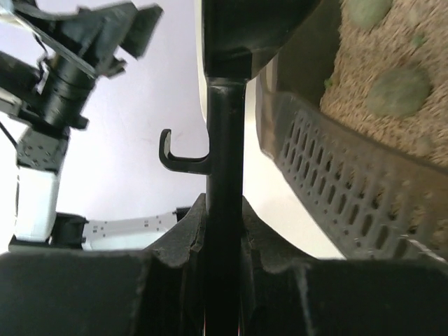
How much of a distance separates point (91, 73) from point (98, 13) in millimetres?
62

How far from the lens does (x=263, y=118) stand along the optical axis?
22.4 cm

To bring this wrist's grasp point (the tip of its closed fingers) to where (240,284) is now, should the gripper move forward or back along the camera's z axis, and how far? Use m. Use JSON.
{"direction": "back", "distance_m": 0.056}

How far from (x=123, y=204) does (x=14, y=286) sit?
0.941 meters

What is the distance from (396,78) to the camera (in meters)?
0.164

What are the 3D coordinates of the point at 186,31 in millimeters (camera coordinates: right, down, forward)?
(-115, -394, 787)

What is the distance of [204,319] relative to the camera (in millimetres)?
96

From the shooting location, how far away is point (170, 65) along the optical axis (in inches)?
31.75

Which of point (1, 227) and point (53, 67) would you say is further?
point (1, 227)

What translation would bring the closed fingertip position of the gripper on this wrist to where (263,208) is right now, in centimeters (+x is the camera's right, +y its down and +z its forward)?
(6.8, 5.6, 34.0)

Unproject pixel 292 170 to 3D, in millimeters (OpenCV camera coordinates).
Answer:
(49, 2, 201)

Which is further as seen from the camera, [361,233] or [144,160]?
[144,160]

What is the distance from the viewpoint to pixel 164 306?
2.13 inches

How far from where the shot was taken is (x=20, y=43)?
2.319 feet

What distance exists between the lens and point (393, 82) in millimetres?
164

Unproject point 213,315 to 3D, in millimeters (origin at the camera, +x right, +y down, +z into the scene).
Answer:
(-4, 52, 96)

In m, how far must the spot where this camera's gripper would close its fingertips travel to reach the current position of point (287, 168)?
0.077

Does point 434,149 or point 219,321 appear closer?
point 219,321

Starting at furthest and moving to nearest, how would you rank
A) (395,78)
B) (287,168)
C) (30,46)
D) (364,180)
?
(30,46)
(287,168)
(395,78)
(364,180)

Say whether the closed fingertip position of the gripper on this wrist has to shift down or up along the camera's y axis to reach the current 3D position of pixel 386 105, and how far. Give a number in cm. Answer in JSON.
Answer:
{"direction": "up", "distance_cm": 5.5}

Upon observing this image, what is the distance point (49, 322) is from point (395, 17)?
0.730ft

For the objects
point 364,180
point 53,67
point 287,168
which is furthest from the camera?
point 53,67

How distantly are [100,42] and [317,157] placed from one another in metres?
0.266

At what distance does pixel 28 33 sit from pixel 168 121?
1.380 ft

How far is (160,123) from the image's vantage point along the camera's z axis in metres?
0.853

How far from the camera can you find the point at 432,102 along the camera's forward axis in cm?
15.2

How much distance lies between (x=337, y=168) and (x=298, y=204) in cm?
20.9
